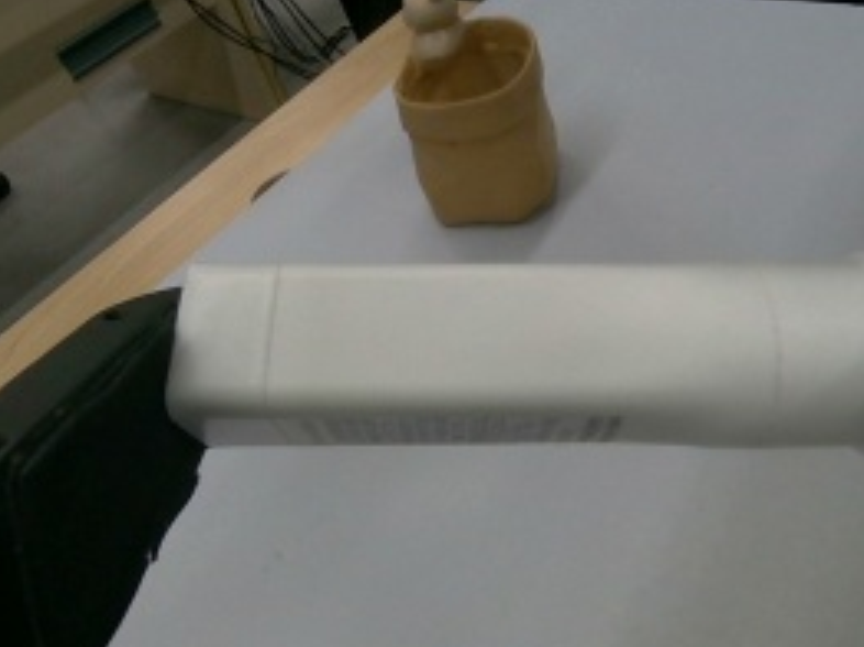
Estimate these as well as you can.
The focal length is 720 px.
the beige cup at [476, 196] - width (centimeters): 7
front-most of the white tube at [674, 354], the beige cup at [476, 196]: white tube
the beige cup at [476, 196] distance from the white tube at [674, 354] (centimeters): 27
